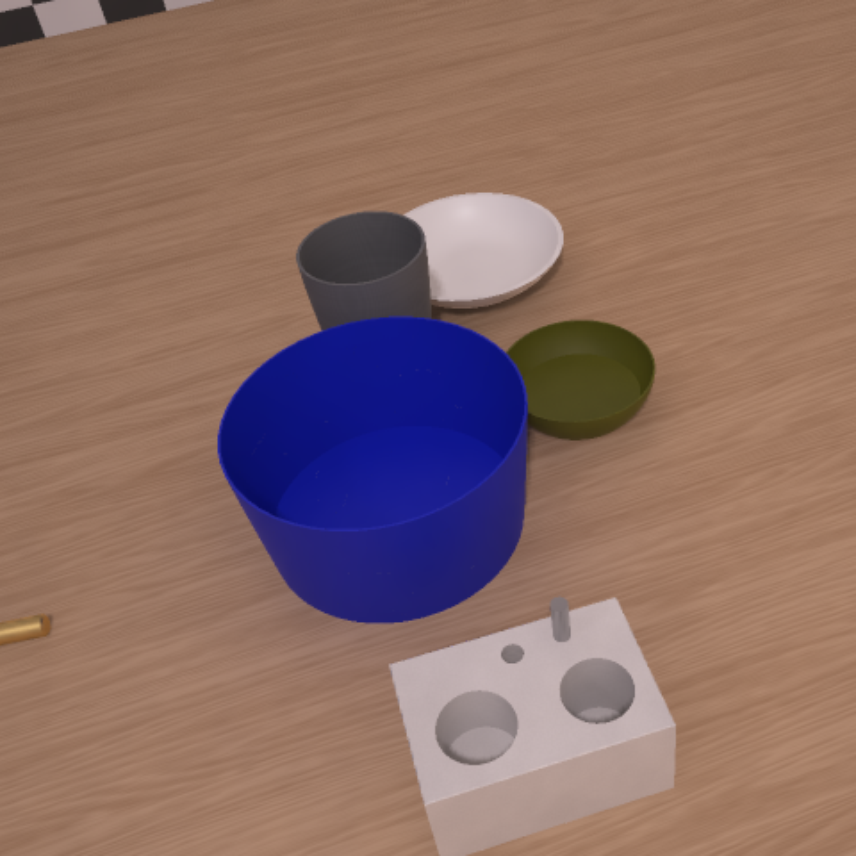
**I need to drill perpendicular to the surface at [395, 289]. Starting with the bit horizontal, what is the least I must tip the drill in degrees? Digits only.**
3

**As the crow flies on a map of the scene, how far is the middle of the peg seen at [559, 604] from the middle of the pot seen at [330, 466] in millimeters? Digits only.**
124

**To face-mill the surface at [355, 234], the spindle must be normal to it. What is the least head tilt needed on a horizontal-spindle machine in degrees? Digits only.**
3

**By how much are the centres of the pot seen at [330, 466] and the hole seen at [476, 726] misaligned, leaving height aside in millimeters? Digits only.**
142

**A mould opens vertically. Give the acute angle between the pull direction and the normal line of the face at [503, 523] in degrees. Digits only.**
84

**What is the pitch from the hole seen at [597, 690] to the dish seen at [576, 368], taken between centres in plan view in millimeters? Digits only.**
197

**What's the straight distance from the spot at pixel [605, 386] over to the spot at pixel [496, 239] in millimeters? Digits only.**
149

